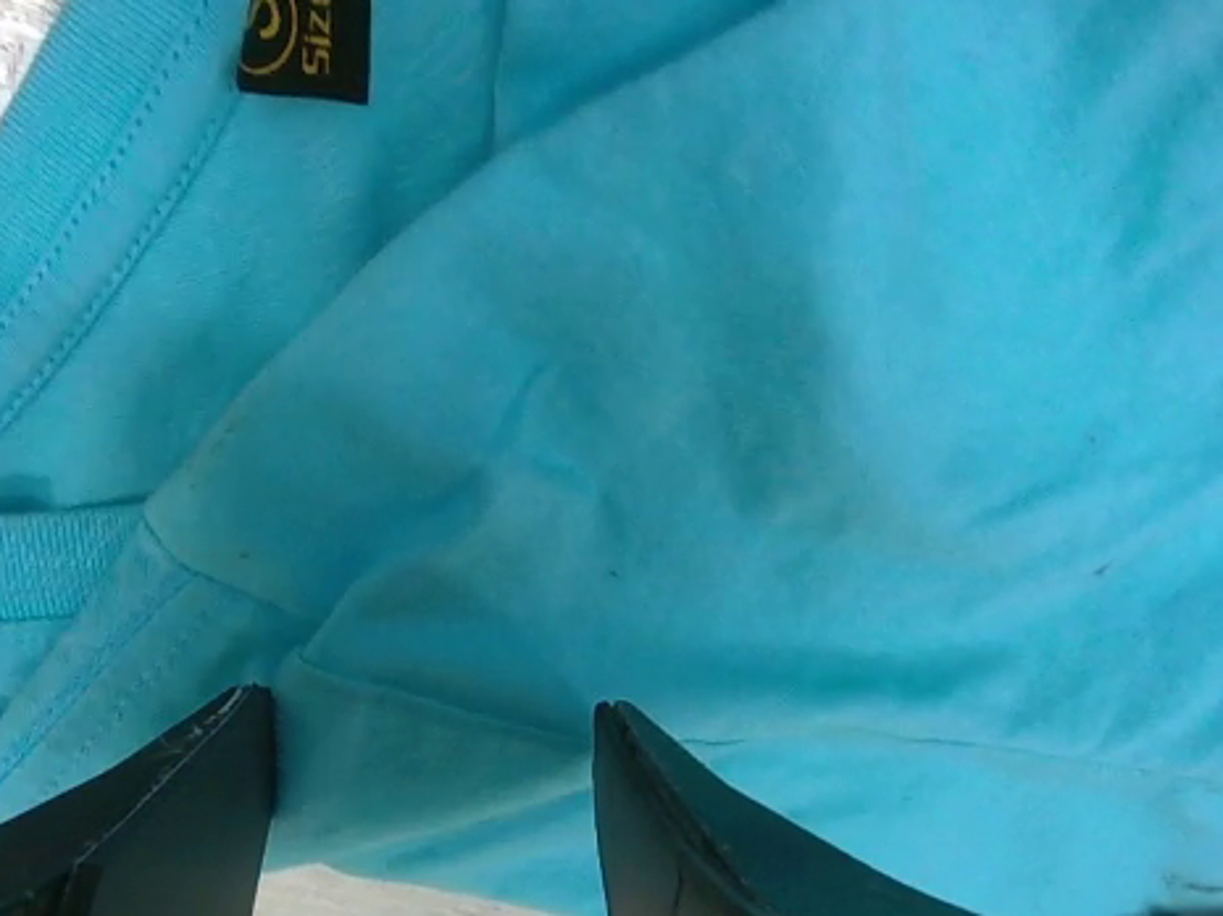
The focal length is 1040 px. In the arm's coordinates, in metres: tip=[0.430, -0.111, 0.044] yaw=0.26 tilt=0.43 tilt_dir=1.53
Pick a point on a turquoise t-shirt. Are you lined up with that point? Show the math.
Turquoise t-shirt: pixel (782, 354)
Spot straight below the gripper: (420, 659)
Gap right in the picture ≈ 0.052 m
Gap up in the picture ≈ 0.048 m
Picture right, in the arm's axes = (cos(yaw), sin(yaw)) = (cos(0.26), sin(0.26)) = (0.966, 0.257)
Picture up, in the arm's axes = (-sin(yaw), cos(yaw)) = (-0.257, 0.966)
Move = gap right · picture right + gap up · picture up = 0.052 · (0.966, 0.257) + 0.048 · (-0.257, 0.966) = (0.038, 0.060) m
Goal = tip + move = (0.430, -0.111) + (0.038, 0.060) = (0.468, -0.051) m
Length of the move = √(0.038² + 0.060²) = 0.071 m
Lined up (within 0.02 m)? 0.071 ≥ 0.02, so no
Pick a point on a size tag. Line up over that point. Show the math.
Size tag: pixel (309, 9)
Spot straight below the gripper: (420, 659)
Gap right in the picture ≈ -0.012 m
Gap up in the picture ≈ 0.090 m
Picture right, in the arm's axes = (cos(yaw), sin(yaw)) = (cos(0.26), sin(0.26)) = (0.966, 0.257)
Picture up, in the arm's axes = (-sin(yaw), cos(yaw)) = (-0.257, 0.966)
Move = gap right · picture right + gap up · picture up = -0.012 · (0.966, 0.257) + 0.090 · (-0.257, 0.966) = (-0.035, 0.084) m
Goal = tip + move = (0.430, -0.111) + (-0.035, 0.084) = (0.395, -0.027) m
Length of the move = √((-0.035)² + 0.084²) = 0.091 m
Lined up already (within 0.02 m)? 0.091 ≥ 0.02, so no
